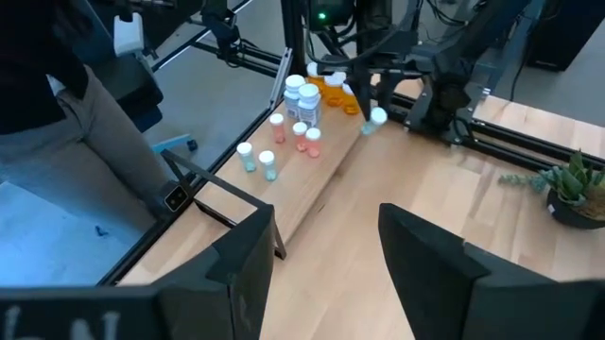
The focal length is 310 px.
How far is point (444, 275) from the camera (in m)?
0.067
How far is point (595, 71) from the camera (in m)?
2.031
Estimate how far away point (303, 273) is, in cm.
51.7
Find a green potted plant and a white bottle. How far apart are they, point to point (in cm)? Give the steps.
Green potted plant: pixel (577, 193), depth ≈ 47.3 cm
White bottle: pixel (309, 108), depth ≈ 60.7 cm
Difference in the image plane ≈ 44.8 cm
Depth difference = 60.7 − 47.3 = 13.4 cm
Distance = √(difference in the image plane² + depth difference²) = √(44.8² + 13.4²) = 46.8 cm
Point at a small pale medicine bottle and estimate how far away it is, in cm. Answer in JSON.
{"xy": [244, 146], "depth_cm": 55.5}
